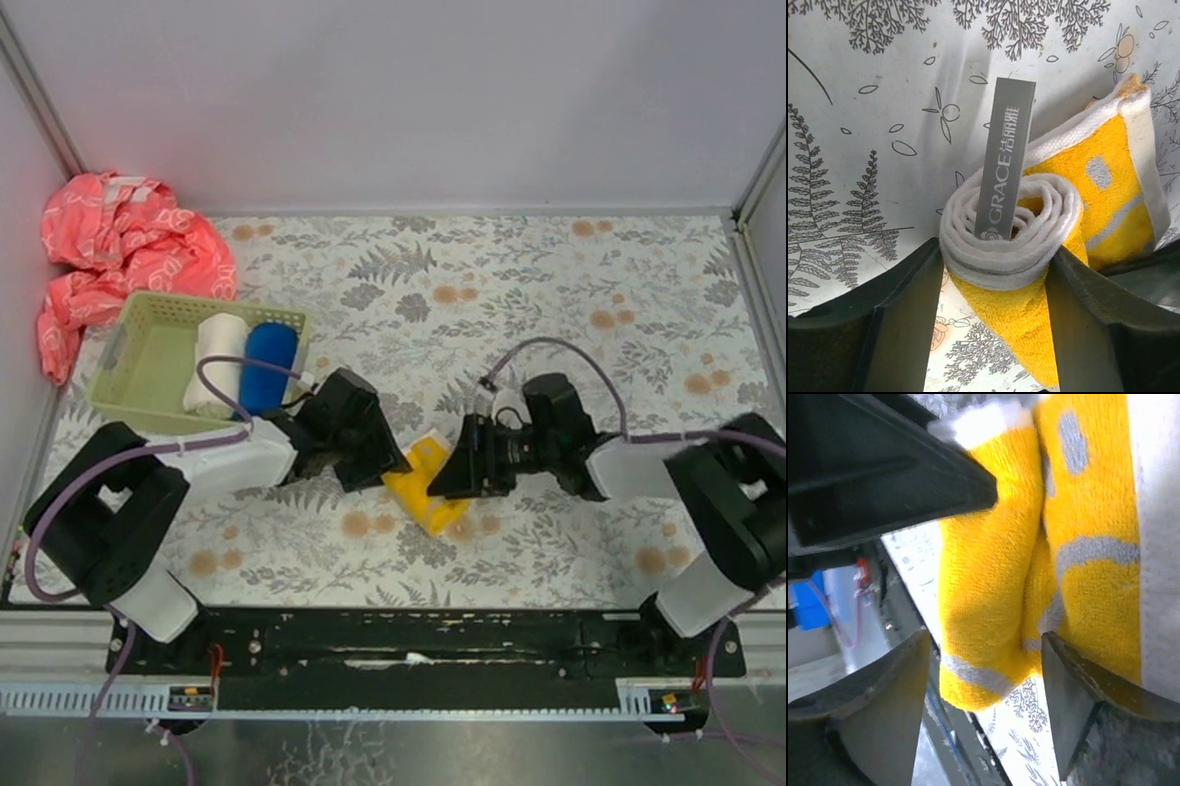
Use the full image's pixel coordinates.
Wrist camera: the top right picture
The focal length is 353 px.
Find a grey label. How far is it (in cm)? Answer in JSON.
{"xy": [1004, 159], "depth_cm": 11.9}
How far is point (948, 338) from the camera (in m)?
0.191
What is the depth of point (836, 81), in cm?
10.1
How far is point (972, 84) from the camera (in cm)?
12.3
